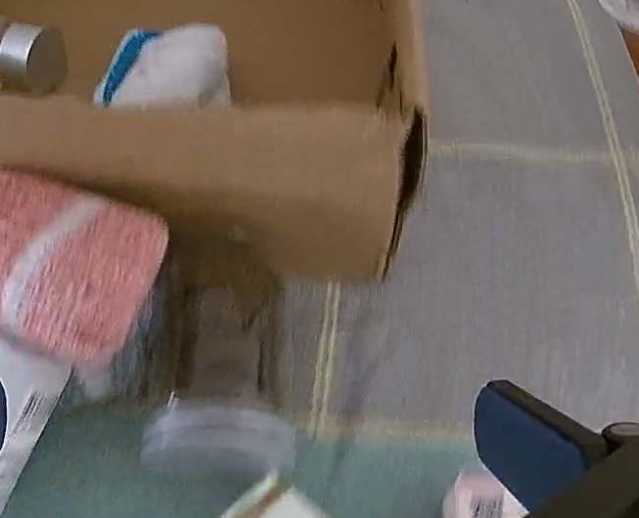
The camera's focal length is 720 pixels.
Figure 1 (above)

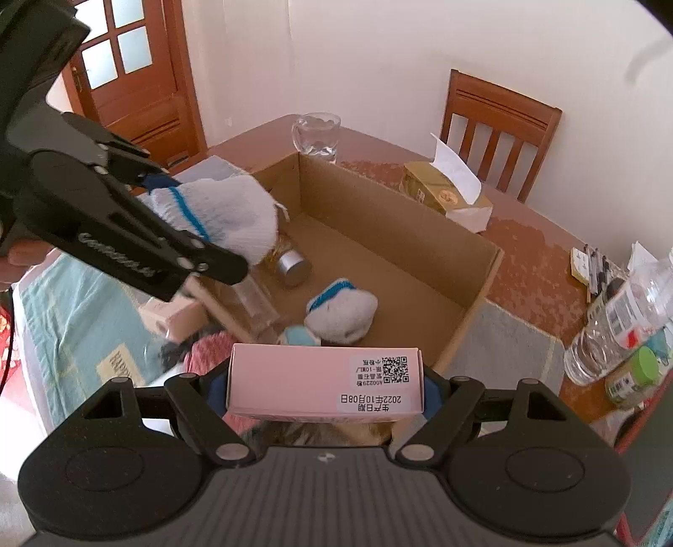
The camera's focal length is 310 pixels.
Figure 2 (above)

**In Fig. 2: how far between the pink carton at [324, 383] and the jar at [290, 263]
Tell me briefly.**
approx 10.0 inches

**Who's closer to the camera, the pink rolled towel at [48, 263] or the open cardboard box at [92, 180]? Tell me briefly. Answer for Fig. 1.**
Going with the pink rolled towel.

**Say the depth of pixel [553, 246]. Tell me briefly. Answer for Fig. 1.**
13.0 inches from the camera.

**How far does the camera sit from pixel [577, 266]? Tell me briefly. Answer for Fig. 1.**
Around 12.7 inches.

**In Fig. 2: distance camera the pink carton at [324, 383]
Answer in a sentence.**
It's 4.2 inches away.

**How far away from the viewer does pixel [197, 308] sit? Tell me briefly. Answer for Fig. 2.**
11.0 inches or so.

